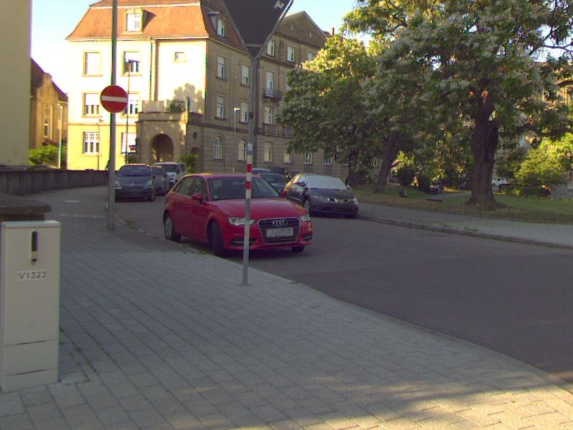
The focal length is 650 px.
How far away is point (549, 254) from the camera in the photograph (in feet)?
37.7

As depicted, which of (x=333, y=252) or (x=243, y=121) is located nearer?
(x=333, y=252)

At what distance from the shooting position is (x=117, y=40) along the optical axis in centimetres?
6641

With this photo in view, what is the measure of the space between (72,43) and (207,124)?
658 inches

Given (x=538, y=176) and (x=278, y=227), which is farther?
(x=538, y=176)

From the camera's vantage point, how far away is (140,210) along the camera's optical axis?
2213cm

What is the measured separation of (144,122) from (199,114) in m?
5.22

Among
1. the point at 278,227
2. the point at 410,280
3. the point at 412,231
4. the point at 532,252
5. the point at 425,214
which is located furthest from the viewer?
the point at 425,214

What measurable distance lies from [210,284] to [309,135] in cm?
3373

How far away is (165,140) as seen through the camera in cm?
6562

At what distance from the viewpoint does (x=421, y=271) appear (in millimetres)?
9541

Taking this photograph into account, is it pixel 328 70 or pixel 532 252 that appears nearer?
pixel 532 252

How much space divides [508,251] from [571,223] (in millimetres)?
6996

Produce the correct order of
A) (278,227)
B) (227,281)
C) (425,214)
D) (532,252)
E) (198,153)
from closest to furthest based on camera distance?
(227,281) < (278,227) < (532,252) < (425,214) < (198,153)

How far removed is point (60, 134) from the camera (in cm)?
8166

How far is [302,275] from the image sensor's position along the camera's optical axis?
30.5ft

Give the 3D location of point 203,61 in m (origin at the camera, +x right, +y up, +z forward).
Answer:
(-8.01, 14.50, 63.88)

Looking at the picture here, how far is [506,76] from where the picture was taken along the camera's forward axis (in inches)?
668

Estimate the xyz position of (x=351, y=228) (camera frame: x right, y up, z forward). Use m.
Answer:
(1.63, -0.32, 16.20)

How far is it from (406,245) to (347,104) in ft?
68.2

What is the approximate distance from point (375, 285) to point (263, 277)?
4.91 feet

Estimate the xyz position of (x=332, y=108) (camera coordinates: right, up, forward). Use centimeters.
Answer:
(236, 522, 3273)

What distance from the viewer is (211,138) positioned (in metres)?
65.9
